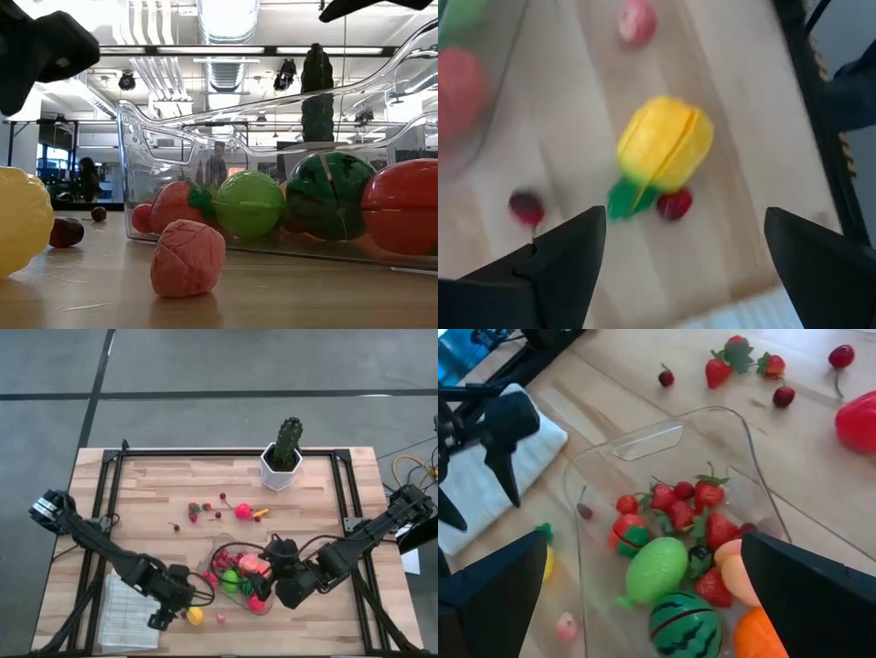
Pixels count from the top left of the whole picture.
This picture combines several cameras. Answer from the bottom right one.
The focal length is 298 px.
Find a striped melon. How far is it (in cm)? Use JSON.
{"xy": [686, 624], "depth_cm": 22.7}
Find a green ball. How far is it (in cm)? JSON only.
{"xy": [655, 569], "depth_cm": 27.2}
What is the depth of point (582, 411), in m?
0.470
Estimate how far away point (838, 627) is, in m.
0.067
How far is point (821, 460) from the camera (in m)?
0.308
